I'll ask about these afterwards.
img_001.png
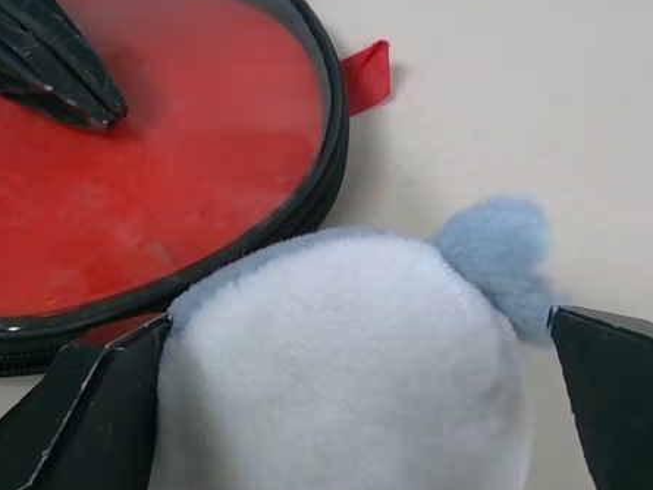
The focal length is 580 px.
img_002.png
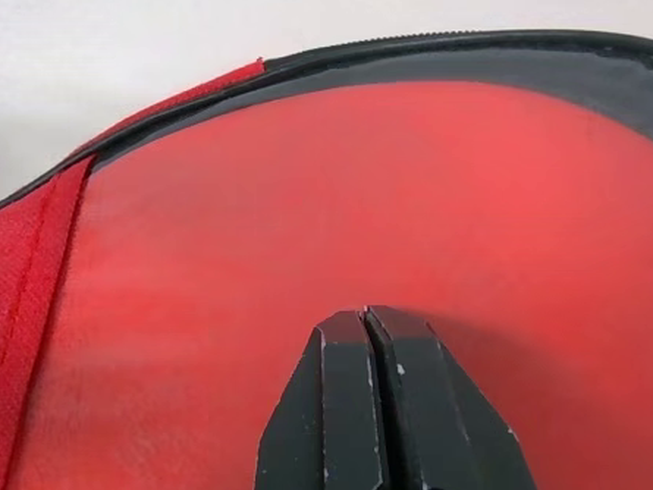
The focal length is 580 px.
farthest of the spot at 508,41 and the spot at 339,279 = The spot at 508,41
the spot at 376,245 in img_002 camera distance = 0.118 m
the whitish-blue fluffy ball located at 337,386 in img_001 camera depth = 0.089 m
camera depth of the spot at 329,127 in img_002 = 0.138 m
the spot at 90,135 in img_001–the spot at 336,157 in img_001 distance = 0.076 m
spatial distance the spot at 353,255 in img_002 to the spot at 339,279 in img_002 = 0.006 m
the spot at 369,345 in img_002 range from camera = 0.078 m
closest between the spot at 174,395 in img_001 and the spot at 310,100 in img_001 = The spot at 174,395 in img_001
